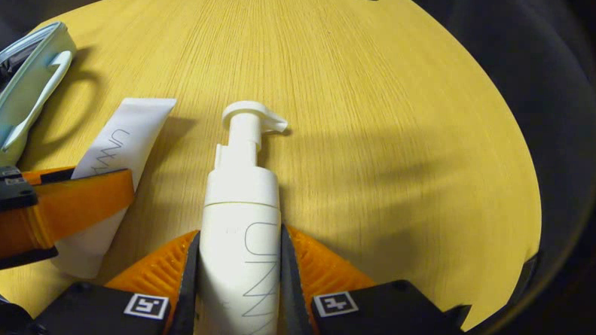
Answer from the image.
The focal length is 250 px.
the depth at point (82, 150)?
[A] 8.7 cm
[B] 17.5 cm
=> [B]
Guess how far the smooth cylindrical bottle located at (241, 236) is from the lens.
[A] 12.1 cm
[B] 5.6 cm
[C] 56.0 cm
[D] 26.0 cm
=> [A]
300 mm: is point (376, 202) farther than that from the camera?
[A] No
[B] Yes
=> [A]
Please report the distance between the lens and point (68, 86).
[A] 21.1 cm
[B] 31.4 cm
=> [A]
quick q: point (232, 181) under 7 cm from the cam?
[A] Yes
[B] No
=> [B]
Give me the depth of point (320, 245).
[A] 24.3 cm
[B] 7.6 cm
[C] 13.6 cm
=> [C]
